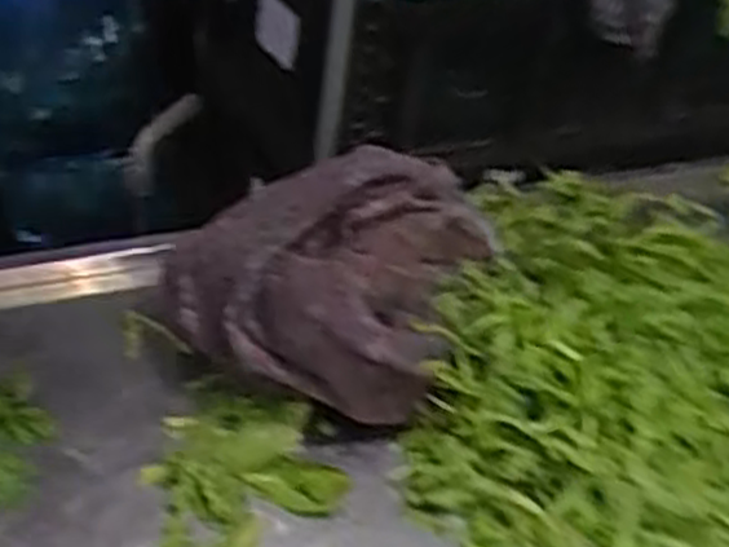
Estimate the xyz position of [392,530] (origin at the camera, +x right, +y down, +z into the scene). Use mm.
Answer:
(18, 174, 675)

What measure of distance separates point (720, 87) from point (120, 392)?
75.1 cm

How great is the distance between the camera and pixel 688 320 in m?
0.823

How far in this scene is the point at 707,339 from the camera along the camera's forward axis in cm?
82.2

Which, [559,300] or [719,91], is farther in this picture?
[719,91]

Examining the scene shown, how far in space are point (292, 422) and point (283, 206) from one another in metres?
0.158

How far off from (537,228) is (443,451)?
1.138 ft

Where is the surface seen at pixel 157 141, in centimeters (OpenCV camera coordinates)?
(-25.3, -16.0, 117.7)

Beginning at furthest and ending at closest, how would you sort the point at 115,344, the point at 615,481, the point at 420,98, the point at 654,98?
the point at 654,98
the point at 420,98
the point at 115,344
the point at 615,481

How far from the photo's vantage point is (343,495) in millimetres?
681

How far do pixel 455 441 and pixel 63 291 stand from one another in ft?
1.178

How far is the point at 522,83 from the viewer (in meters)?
1.004

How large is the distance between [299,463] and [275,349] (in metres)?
0.080

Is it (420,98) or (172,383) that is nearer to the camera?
(172,383)

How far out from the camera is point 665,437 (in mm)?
714

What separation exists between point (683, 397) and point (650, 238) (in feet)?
0.566

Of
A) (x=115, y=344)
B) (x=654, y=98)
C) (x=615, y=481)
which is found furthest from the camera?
(x=654, y=98)

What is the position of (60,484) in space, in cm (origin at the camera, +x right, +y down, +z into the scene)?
(-20.5, 14.2, 65.3)

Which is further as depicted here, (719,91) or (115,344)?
(719,91)

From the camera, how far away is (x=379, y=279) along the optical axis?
72.6cm

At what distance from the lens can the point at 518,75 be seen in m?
0.994

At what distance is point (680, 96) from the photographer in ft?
3.619

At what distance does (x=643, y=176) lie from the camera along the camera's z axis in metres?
1.098
